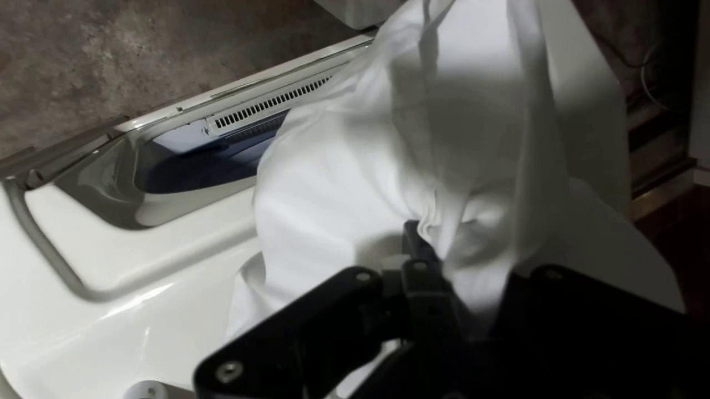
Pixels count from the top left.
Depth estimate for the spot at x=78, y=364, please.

Looks like 37 cm.

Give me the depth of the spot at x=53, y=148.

62 cm or so.

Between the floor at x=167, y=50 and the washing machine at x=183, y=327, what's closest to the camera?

Going with the washing machine.

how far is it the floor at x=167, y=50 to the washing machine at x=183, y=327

The distance is about 91 cm.

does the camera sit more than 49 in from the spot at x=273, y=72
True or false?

false

